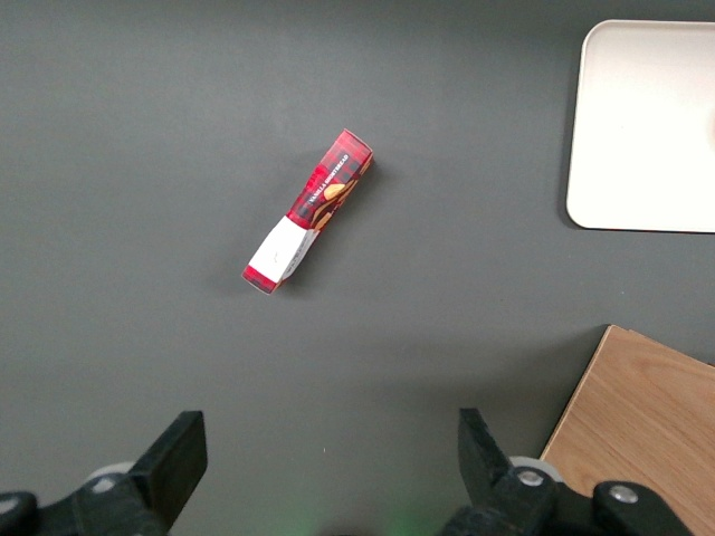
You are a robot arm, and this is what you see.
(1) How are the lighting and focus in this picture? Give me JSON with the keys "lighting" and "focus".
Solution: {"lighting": "soft and fairly dim, with gentle shadows", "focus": "mostly clear"}
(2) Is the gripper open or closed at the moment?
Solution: The gripper is open, with its two fingers set wide apart.
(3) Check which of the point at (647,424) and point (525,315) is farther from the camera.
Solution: Point (525,315).
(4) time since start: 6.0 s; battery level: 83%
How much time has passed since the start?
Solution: 6.0 s have passed since the start.
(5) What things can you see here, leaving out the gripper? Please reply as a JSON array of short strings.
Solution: ["red and white box", "pale tray", "wooden object with a flat top", "grey surface"]
